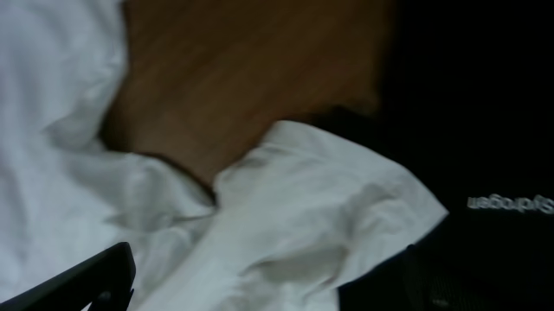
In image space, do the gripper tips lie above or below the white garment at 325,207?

below

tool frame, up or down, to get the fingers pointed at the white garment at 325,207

down

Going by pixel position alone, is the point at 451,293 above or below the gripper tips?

below

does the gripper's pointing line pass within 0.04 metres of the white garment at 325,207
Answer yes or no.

no

